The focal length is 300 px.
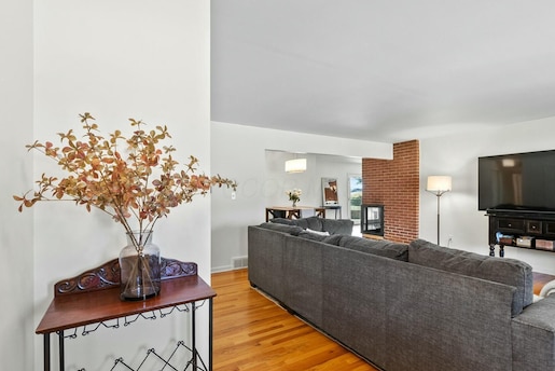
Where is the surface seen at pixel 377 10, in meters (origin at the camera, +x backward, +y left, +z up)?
(-1.63, -0.56, 0.98)

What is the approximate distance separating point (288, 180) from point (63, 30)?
6.08m

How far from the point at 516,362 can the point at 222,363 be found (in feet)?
5.51

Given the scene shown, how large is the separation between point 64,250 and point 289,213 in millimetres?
3920

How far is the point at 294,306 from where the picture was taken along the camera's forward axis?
273 cm

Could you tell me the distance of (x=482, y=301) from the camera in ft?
4.42

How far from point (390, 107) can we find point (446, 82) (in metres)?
0.85

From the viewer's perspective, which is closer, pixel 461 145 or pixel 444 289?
pixel 444 289

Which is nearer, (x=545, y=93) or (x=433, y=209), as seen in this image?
(x=545, y=93)

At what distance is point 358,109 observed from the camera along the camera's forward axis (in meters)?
3.60

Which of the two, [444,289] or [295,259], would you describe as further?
[295,259]

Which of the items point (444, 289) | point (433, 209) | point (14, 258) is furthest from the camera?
point (433, 209)

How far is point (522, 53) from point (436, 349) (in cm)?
212

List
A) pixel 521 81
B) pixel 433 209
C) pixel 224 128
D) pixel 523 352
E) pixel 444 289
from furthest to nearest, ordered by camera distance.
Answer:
pixel 433 209 > pixel 224 128 > pixel 521 81 > pixel 444 289 > pixel 523 352

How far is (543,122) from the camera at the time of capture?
13.1ft

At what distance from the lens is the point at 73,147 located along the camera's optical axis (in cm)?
95

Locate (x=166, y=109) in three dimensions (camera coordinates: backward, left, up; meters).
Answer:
(-1.37, 0.50, 0.35)

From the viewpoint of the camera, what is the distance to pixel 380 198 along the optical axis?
20.9ft

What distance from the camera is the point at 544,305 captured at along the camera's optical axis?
1.30 m

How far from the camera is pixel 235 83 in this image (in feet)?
9.28

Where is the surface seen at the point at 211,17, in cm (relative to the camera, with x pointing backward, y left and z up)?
(-178, 39, 100)

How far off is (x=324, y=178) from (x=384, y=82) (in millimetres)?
5340

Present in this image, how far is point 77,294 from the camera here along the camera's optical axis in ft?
3.72
